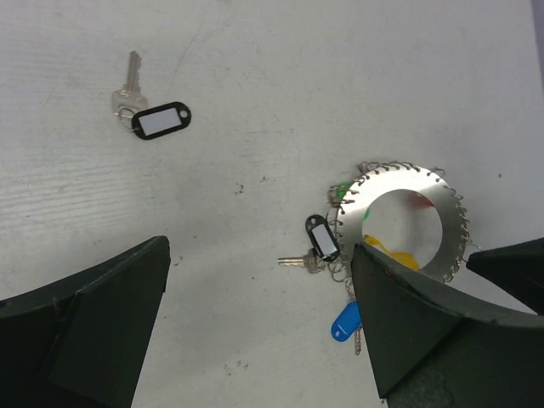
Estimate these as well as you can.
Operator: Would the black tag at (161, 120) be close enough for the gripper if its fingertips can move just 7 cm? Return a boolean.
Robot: False
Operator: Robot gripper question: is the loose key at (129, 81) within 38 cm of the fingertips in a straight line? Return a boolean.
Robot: True
